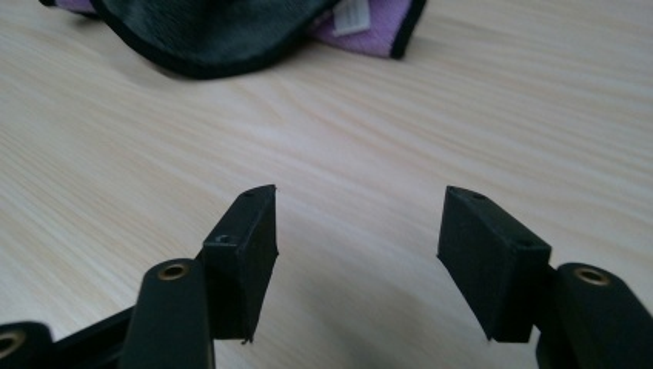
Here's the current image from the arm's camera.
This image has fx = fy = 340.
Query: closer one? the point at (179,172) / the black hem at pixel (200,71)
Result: the point at (179,172)
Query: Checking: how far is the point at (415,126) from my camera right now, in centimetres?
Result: 16.8 centimetres
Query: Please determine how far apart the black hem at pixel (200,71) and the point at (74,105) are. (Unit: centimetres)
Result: 7.0 centimetres
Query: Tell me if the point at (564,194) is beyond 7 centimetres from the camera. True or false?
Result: true
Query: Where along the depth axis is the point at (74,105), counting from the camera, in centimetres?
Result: 18.2 centimetres
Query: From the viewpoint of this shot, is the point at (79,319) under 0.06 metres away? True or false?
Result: false
